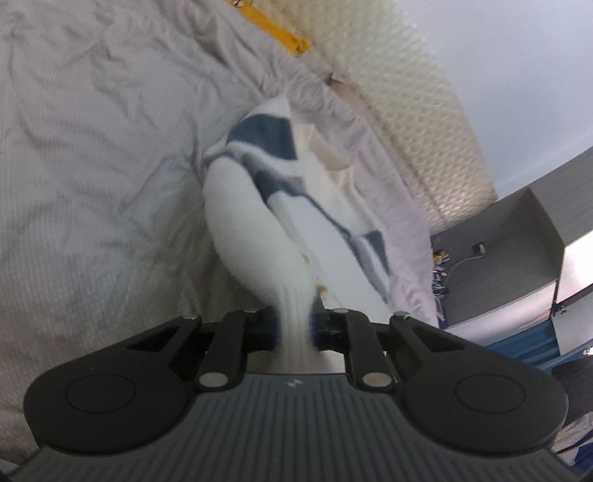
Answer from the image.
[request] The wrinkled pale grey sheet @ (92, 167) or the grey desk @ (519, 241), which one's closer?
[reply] the wrinkled pale grey sheet
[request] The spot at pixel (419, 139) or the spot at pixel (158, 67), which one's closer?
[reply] the spot at pixel (158, 67)
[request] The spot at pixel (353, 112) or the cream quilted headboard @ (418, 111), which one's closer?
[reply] the spot at pixel (353, 112)
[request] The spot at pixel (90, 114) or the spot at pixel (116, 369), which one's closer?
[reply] the spot at pixel (116, 369)
